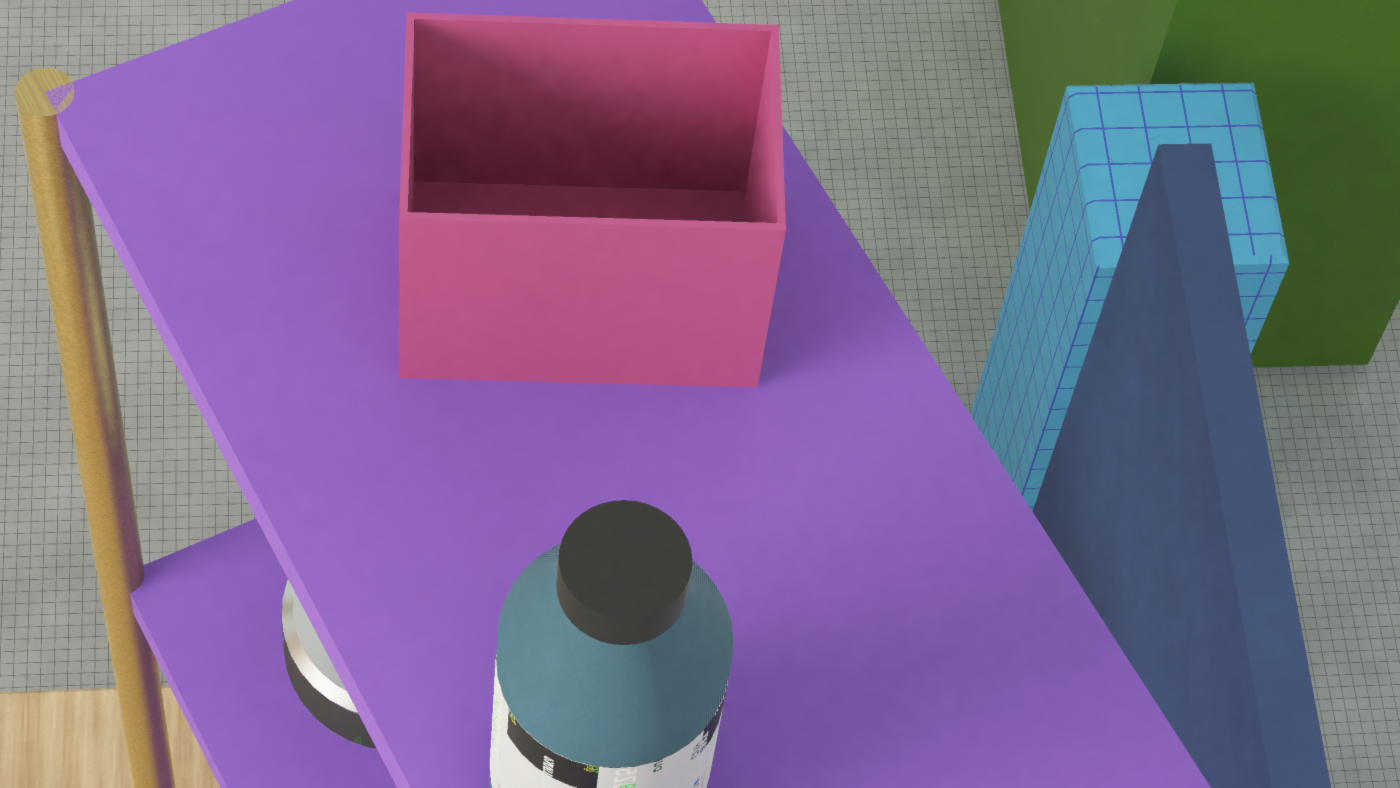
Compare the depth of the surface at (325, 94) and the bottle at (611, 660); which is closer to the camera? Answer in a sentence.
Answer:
The bottle at (611, 660) is nearer the lens.
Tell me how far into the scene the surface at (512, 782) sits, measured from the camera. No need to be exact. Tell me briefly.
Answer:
32 inches.
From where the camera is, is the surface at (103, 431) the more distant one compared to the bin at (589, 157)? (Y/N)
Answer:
Y.
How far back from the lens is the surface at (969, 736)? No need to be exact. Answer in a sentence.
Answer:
That's 34 inches.
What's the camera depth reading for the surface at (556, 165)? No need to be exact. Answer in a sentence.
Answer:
Its depth is about 37 inches.
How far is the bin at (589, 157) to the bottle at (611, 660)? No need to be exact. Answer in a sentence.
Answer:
I'd say 9 inches.
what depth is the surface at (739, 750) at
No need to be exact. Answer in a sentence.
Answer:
Its depth is about 34 inches.
